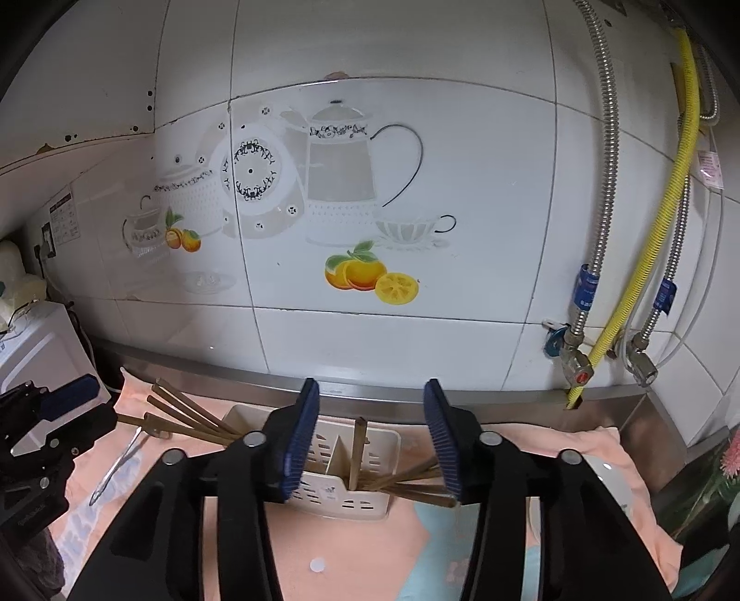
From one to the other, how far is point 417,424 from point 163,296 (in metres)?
0.415

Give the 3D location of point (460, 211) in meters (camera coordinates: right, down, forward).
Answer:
(0.088, -0.099, 0.249)

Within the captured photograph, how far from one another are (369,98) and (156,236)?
31.7 cm

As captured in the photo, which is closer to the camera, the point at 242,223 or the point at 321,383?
the point at 242,223

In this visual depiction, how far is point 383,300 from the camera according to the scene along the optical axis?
1.013 ft

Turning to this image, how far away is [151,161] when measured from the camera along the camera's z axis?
0.801 feet

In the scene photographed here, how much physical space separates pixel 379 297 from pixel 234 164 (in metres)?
0.217

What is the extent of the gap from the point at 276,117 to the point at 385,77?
11.1cm

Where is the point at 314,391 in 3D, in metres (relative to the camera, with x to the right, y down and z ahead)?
(-0.022, 0.032, 0.113)

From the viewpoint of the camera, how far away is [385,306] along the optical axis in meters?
0.312

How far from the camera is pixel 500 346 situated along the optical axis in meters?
0.319

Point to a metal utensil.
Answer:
(118, 465)

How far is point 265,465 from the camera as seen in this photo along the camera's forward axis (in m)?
0.069

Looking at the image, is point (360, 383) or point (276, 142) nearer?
point (276, 142)

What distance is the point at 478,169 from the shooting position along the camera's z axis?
8.88 inches

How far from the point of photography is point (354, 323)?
1.077 feet

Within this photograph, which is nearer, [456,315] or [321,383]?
[456,315]

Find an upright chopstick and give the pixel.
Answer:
(357, 451)

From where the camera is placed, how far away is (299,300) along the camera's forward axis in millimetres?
322
